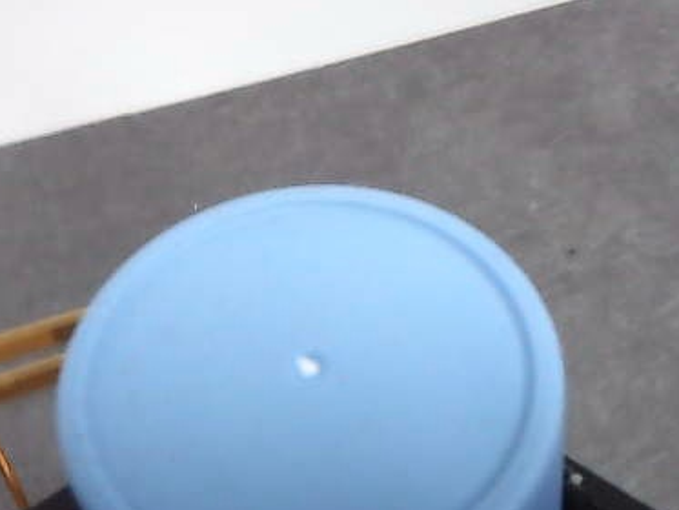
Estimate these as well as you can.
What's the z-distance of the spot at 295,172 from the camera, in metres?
roughly 0.553 m
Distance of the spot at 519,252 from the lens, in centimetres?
roughly 47.8 cm
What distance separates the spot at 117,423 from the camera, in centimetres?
roughly 8.8 cm
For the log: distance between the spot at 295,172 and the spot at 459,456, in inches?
roughly 18.8 in
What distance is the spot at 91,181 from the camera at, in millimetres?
roughly 552 mm
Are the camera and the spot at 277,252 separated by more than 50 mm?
yes
